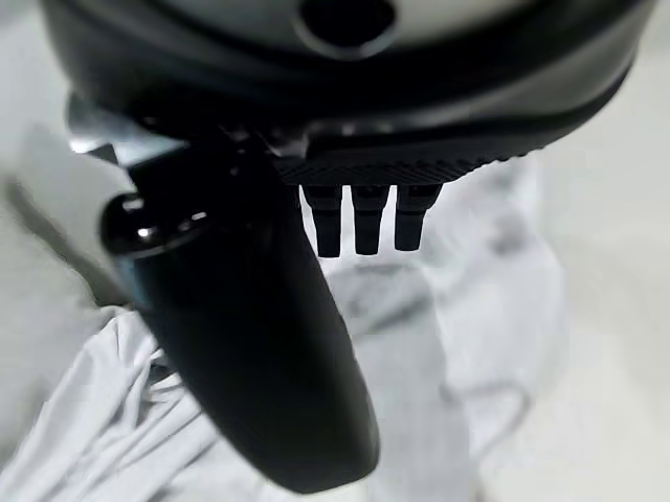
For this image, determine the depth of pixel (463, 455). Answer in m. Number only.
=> 0.17
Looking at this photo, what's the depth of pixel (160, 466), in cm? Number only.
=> 20
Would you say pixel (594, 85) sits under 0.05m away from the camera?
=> No
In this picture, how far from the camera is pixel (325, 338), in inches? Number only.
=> 3
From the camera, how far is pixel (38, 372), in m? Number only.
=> 0.25
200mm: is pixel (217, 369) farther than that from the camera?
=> No
